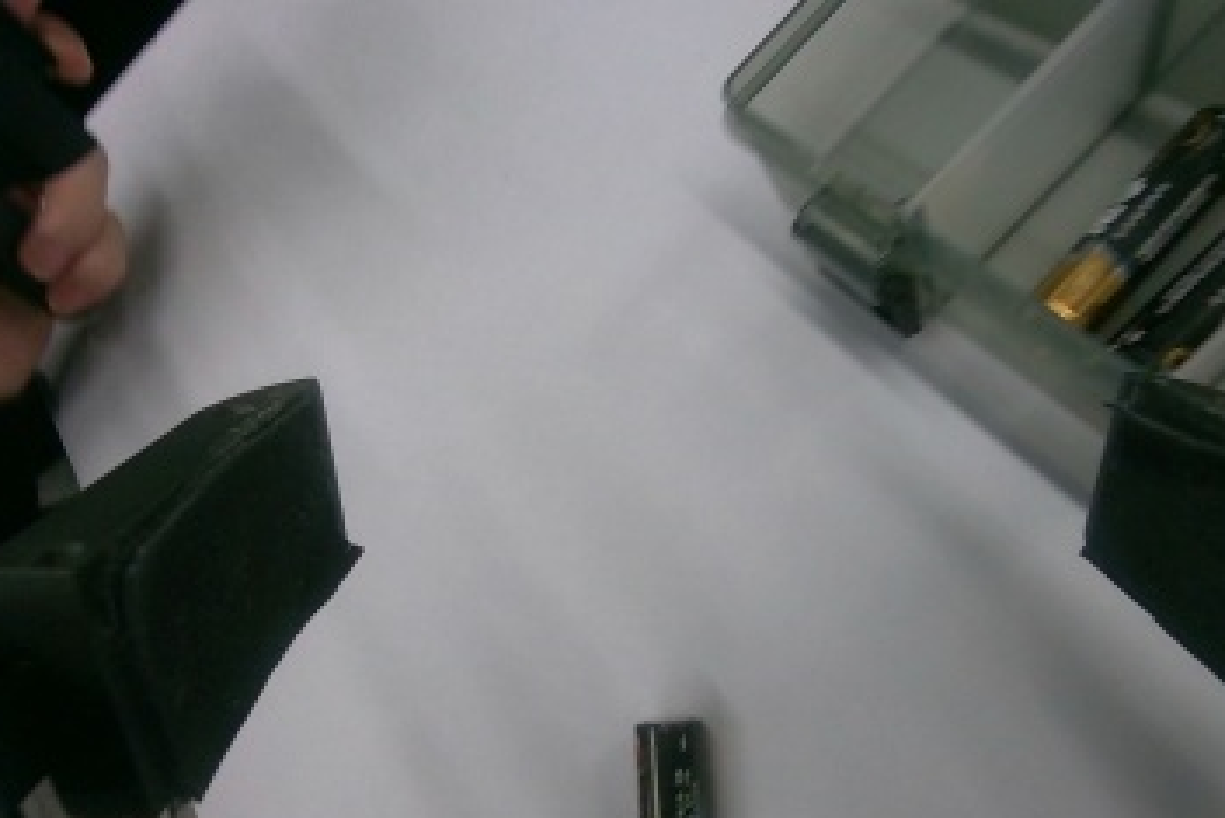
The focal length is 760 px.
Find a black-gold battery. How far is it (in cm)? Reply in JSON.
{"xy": [1219, 140], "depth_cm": 13.7}
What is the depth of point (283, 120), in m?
0.29
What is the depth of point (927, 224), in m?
0.12
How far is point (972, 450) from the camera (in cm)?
15.0
